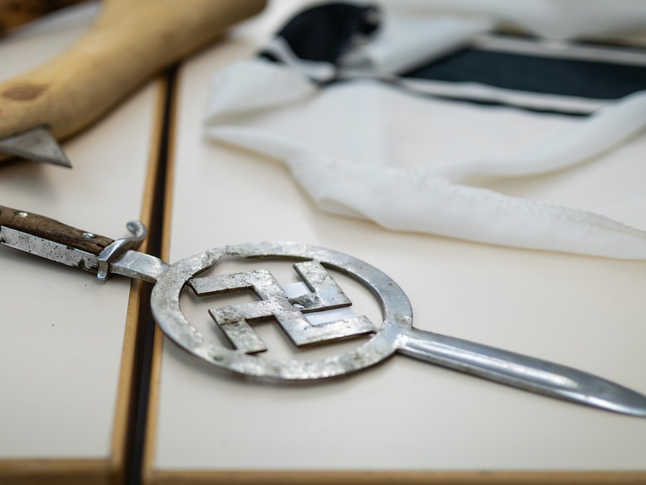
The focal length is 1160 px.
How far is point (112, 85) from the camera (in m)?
1.008
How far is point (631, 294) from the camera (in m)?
0.790
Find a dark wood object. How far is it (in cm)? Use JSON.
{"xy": [48, 229], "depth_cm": 76.3}
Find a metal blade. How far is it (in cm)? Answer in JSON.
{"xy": [532, 375], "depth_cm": 68.8}
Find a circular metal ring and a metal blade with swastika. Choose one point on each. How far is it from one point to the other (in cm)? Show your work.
Circular metal ring: pixel (268, 366), depth ≈ 68.0 cm
Metal blade with swastika: pixel (287, 311), depth ≈ 72.7 cm
Offset across the image ≈ 3.1 cm
Depth offset = 72.7 − 68.0 = 4.7 cm
Distance = √(offset across the image² + depth offset²) = √(3.1² + 4.7²) = 5.6 cm
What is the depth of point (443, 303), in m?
0.766
